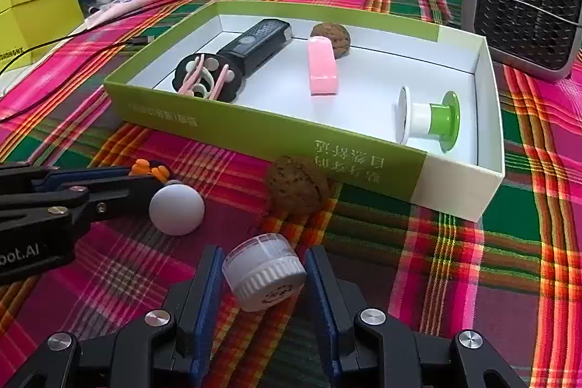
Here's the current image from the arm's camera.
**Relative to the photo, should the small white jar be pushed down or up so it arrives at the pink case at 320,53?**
Up

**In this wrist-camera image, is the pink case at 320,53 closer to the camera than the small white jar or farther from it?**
Farther

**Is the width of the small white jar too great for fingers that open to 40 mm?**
No

